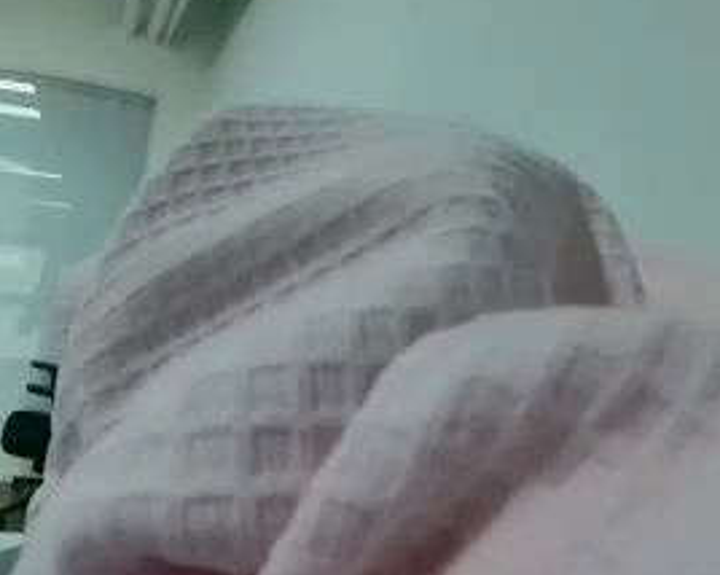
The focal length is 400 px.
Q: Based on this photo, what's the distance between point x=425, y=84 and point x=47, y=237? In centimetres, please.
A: 210.8
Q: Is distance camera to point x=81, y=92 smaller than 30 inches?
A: no
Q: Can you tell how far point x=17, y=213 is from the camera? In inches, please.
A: 66.3
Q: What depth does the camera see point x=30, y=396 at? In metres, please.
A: 1.730
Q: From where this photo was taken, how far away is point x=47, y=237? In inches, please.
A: 70.3
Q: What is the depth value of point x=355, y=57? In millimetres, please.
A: 875
